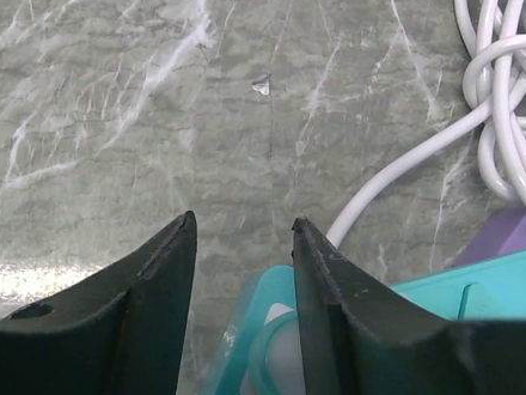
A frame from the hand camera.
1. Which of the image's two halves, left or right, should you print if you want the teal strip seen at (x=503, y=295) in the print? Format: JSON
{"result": "right"}
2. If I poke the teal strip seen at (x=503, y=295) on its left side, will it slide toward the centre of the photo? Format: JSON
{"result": "no"}
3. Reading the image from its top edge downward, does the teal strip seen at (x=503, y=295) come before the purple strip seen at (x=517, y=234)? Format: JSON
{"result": "no"}
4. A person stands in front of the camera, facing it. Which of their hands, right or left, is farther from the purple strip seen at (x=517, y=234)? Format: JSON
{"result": "right"}
